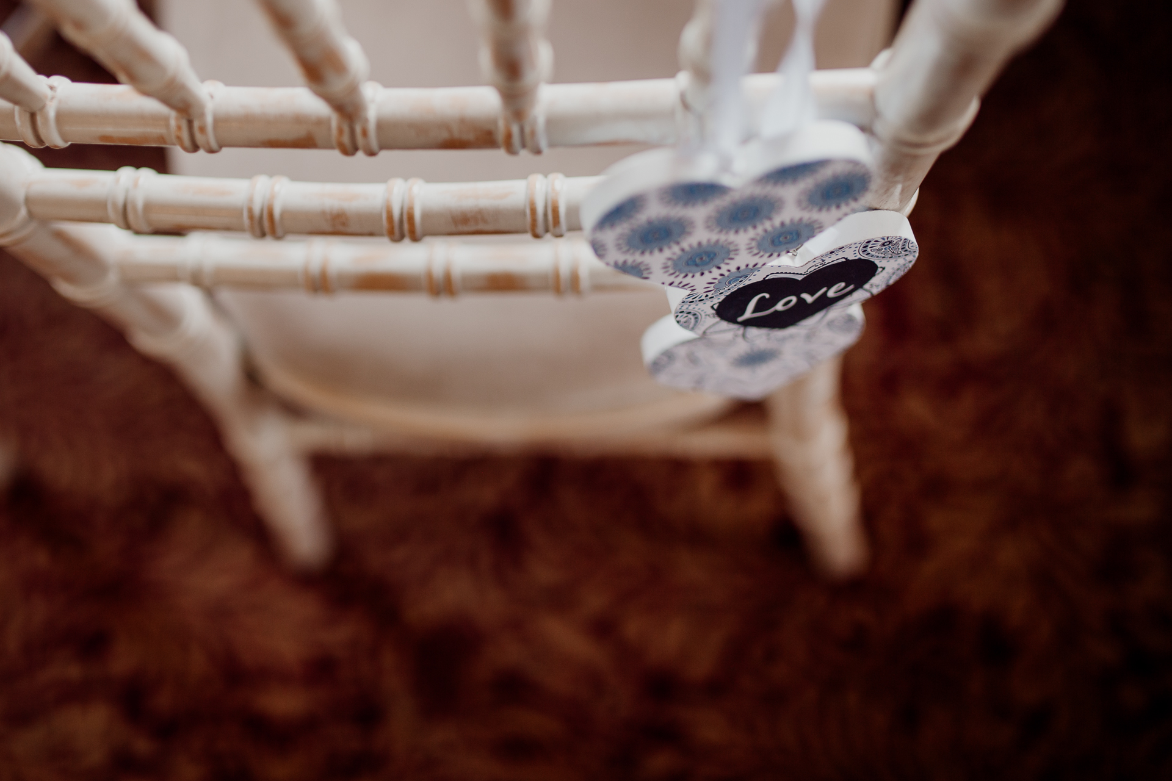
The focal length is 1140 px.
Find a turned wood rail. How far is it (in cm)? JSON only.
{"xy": [309, 205], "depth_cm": 45.0}
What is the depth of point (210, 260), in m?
0.55
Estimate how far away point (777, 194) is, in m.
0.36
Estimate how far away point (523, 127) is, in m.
0.41
